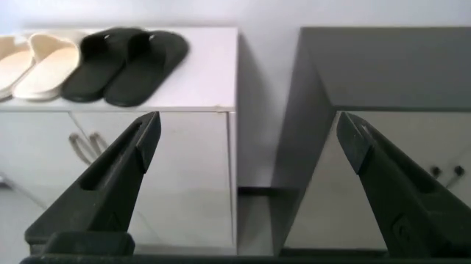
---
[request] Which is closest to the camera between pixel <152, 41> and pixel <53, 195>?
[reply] pixel <152, 41>
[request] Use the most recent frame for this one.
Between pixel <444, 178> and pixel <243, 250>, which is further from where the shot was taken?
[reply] pixel <243, 250>
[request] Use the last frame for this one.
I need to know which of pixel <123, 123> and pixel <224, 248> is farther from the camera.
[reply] pixel <224, 248>
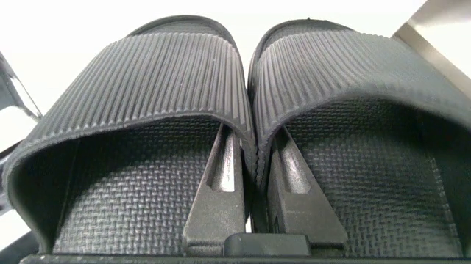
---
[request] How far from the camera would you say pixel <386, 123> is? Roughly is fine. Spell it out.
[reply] twelve centimetres
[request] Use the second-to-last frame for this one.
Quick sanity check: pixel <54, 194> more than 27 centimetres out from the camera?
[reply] yes
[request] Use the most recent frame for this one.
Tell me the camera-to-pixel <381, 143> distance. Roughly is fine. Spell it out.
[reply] eleven centimetres
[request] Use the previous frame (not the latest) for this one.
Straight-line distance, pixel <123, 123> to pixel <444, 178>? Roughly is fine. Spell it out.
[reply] sixty centimetres
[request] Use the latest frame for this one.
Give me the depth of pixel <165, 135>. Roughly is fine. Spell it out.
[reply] ten centimetres
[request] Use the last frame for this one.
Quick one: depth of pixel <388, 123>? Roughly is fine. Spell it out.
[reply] twelve centimetres
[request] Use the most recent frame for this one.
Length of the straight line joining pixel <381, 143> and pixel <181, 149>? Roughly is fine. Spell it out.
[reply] nine centimetres
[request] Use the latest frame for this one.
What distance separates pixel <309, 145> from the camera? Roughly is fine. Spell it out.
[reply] eleven centimetres
